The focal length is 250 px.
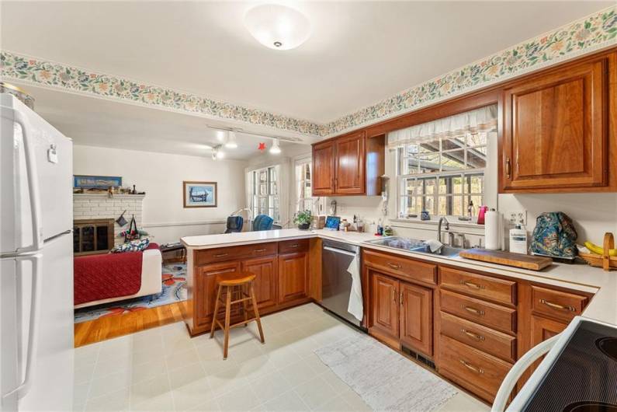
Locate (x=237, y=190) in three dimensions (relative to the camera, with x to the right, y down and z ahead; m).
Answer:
(-1.89, -0.43, 6.83)

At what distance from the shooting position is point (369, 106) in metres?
2.92

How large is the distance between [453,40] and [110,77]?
2723 millimetres

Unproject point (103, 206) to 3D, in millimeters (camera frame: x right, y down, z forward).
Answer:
(-4177, 8, 5191)

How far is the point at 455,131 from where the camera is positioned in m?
2.30

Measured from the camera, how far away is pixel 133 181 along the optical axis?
5.51 metres

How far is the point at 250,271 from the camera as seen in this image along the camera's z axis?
8.92 ft

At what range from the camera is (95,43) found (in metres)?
1.77

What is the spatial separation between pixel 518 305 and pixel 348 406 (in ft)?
4.09

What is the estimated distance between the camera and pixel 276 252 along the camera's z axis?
2965 mm

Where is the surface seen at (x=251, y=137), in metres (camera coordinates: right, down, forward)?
(-0.95, -1.15, 4.27)

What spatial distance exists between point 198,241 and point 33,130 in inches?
72.5

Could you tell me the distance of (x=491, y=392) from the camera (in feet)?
5.39

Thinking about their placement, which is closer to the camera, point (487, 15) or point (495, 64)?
point (487, 15)

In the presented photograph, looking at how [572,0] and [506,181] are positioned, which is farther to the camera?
[506,181]

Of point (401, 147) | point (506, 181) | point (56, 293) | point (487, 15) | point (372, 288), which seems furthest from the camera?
point (401, 147)

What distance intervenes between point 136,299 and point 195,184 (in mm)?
3342

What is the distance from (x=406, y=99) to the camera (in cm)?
254

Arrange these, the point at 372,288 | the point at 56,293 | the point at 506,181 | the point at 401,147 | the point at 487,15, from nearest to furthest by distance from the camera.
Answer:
the point at 56,293
the point at 487,15
the point at 506,181
the point at 372,288
the point at 401,147

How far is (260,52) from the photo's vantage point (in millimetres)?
1870

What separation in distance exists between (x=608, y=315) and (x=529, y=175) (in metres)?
1.05

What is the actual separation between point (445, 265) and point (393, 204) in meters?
1.18

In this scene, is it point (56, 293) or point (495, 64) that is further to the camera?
point (495, 64)
